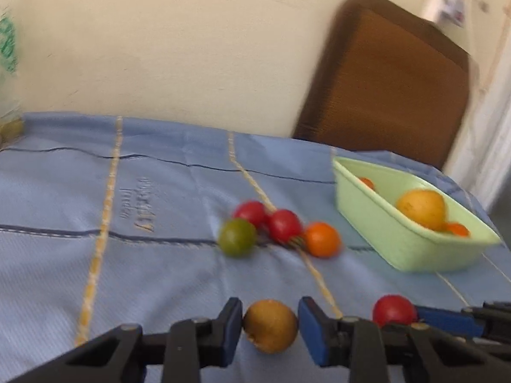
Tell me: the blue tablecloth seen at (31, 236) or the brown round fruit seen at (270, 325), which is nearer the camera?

The brown round fruit

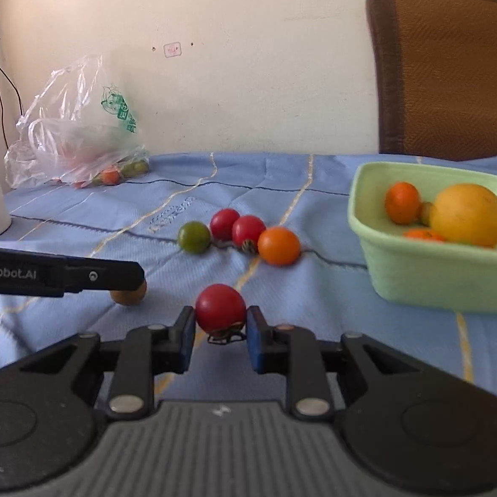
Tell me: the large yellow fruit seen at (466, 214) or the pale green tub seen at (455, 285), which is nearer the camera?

The pale green tub

